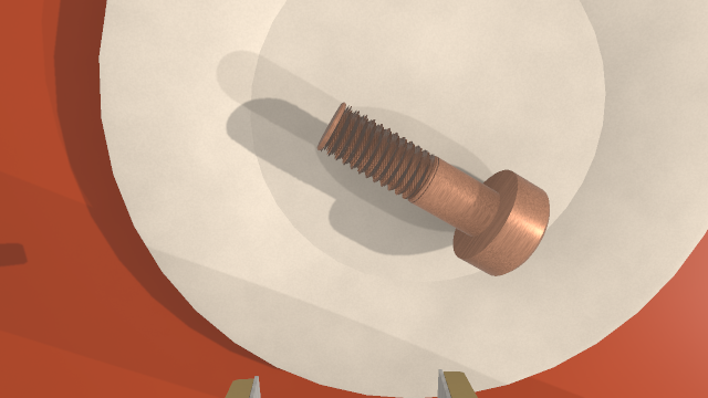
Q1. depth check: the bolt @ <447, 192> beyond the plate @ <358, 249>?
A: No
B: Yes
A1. A: No

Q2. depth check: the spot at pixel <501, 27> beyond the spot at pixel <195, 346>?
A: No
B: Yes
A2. A: No

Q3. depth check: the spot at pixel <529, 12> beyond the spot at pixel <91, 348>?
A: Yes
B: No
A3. B: No

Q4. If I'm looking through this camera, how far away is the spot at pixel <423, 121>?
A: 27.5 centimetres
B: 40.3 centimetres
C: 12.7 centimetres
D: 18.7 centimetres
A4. D: 18.7 centimetres

